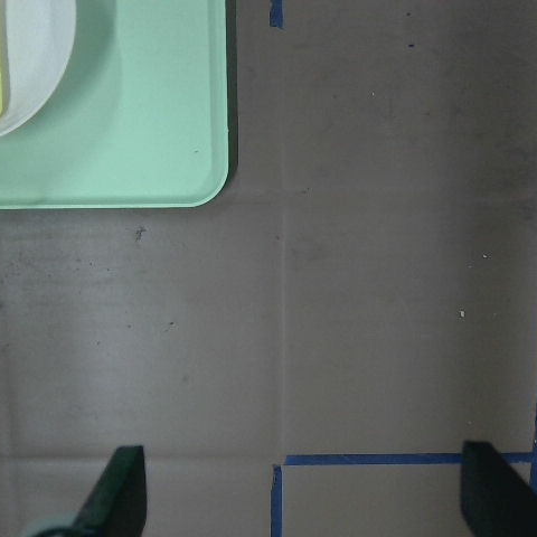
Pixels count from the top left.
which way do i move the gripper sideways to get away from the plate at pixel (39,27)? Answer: Right
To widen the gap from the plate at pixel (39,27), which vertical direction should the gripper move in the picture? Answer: Down
